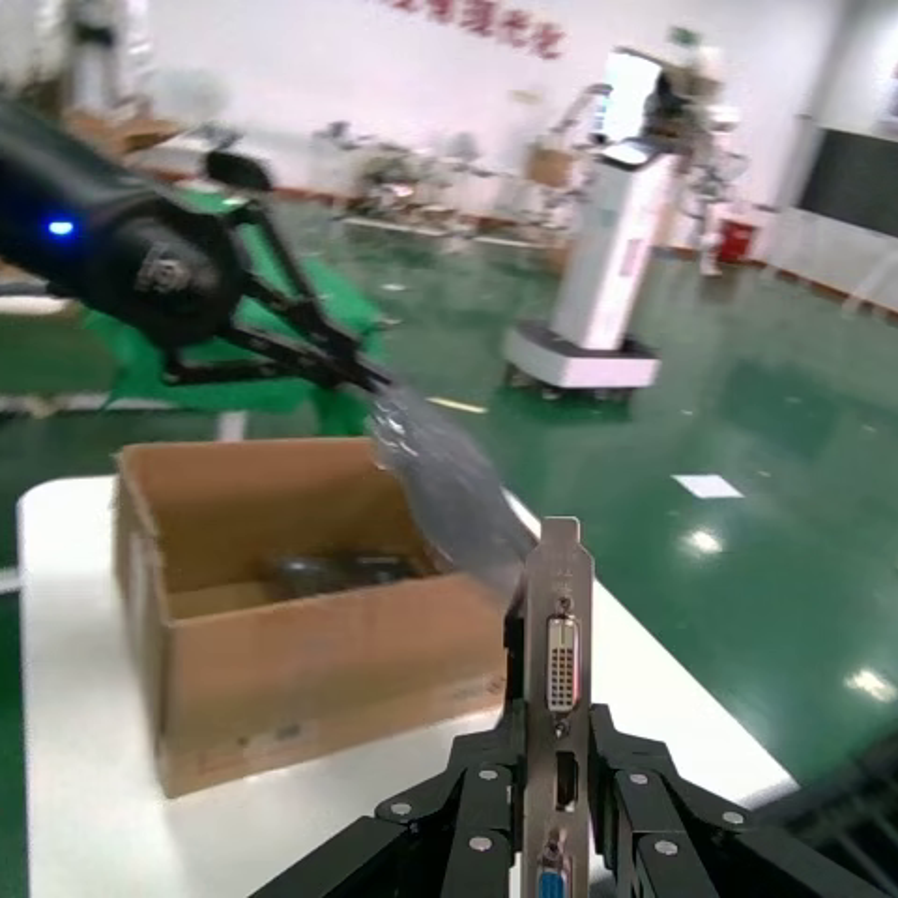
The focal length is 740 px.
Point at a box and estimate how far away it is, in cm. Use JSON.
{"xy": [257, 681], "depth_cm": 51.3}
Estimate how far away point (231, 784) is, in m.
0.546
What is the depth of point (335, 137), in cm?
589.1
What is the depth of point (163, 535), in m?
0.679
